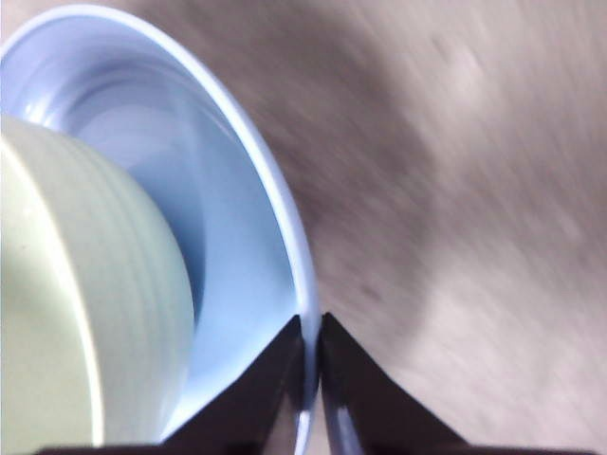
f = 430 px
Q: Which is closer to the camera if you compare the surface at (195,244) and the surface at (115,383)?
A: surface at (115,383)
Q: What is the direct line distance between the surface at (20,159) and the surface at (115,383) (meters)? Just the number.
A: 0.058
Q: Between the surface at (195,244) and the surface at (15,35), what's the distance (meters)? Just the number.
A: 0.101
